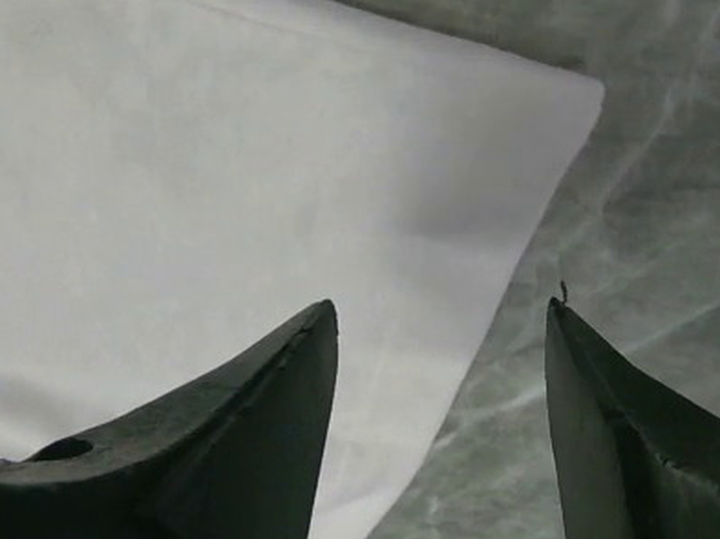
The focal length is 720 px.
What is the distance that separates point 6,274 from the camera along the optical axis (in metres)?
0.191

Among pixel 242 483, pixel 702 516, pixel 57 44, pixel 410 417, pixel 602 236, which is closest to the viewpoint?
pixel 702 516

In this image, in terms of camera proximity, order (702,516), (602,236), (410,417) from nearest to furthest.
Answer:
(702,516) < (602,236) < (410,417)

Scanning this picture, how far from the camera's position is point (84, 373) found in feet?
0.704

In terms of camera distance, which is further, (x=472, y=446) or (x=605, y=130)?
(x=472, y=446)

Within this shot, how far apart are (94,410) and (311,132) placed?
119 millimetres

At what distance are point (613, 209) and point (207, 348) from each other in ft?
0.375

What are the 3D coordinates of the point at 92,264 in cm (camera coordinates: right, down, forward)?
(-6.5, -0.2, 18.7)

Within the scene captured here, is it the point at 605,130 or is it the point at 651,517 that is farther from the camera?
the point at 605,130

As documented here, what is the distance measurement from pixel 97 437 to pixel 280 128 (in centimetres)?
8.5

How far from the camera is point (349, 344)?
0.201 m

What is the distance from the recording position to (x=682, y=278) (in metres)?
0.178

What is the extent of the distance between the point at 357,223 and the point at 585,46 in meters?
0.067

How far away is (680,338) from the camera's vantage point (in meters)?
0.193

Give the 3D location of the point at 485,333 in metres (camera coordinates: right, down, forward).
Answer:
(0.034, 0.017, 0.196)

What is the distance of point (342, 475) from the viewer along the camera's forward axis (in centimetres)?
24.4

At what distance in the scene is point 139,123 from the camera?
15.9 cm

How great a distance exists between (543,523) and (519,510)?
13 millimetres

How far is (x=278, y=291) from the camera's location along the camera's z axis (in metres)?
0.190

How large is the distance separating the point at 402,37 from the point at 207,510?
0.313 ft

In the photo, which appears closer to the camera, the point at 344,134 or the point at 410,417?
the point at 344,134

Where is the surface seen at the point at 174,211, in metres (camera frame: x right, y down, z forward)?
(-0.042, -0.014, 0.174)

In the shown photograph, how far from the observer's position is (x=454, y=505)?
254 millimetres
